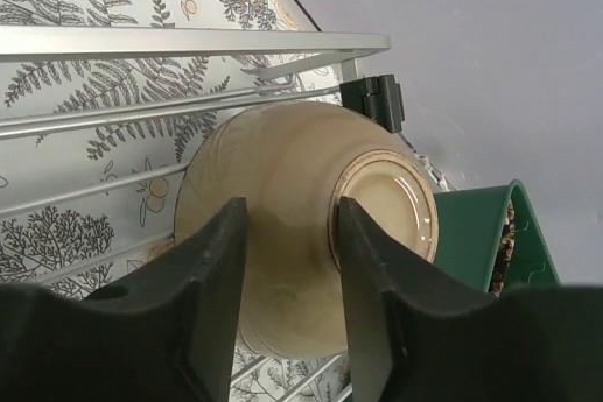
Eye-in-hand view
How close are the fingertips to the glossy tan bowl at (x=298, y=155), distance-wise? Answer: 0.017m.
